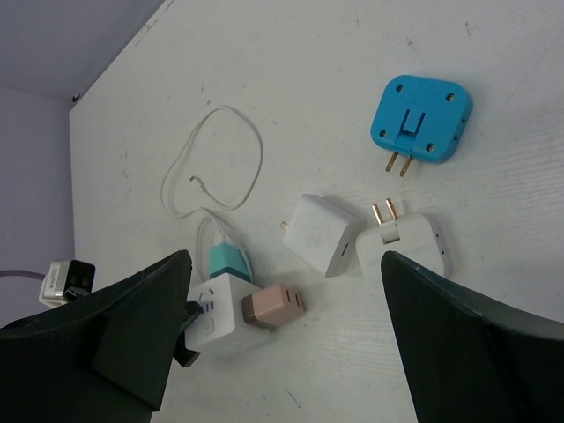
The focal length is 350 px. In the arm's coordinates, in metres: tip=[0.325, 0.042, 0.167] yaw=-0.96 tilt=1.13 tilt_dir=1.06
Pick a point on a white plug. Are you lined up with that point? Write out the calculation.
White plug: pixel (411, 235)
Where the gripper would land, going straight down: (418, 252)
Gap right in the picture ≈ -0.004 m
Gap up in the picture ≈ 0.013 m
Picture right, in the arm's axes = (cos(yaw), sin(yaw)) = (cos(-0.96), sin(-0.96)) = (0.574, -0.819)
Picture up, in the arm's axes = (-sin(yaw), cos(yaw)) = (0.819, 0.574)
Move = gap right * picture right + gap up * picture up = -0.004 * (0.574, -0.819) + 0.013 * (0.819, 0.574) = (0.008, 0.011) m
Goal = tip + move = (0.325, 0.042) + (0.008, 0.011) = (0.333, 0.053) m
Length of the move = sqrt(0.008^2 + 0.011^2) = 0.014 m
Lined up (within 0.02 m)? 0.014 < 0.02, so yes
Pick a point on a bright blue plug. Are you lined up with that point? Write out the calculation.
Bright blue plug: pixel (421, 116)
Where the gripper would land, going straight down: (418, 252)
Gap right in the picture ≈ 0.006 m
Gap up in the picture ≈ 0.098 m
Picture right, in the arm's axes = (cos(yaw), sin(yaw)) = (cos(-0.96), sin(-0.96)) = (0.574, -0.819)
Picture up, in the arm's axes = (-sin(yaw), cos(yaw)) = (0.819, 0.574)
Move = gap right * picture right + gap up * picture up = 0.006 * (0.574, -0.819) + 0.098 * (0.819, 0.574) = (0.084, 0.051) m
Goal = tip + move = (0.325, 0.042) + (0.084, 0.051) = (0.409, 0.093) m
Length of the move = sqrt(0.084^2 + 0.051^2) = 0.098 m
Lined up (within 0.02 m)? 0.098 >= 0.02, so no
